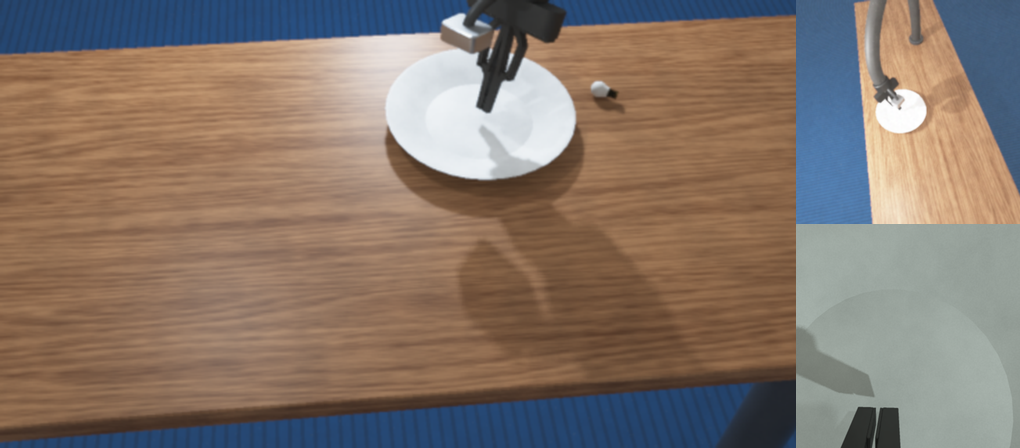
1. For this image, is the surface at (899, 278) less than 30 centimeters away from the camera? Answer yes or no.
yes
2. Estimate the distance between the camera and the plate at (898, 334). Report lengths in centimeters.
12.2 centimeters
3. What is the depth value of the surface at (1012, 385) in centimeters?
11.2 centimeters
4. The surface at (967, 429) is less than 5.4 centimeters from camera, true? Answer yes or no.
no
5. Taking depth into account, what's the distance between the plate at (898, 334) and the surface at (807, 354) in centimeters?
5.8 centimeters
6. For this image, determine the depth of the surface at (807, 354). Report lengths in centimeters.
12.3 centimeters
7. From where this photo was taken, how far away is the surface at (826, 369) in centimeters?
12.0 centimeters
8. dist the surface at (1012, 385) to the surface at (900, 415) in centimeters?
6.2 centimeters
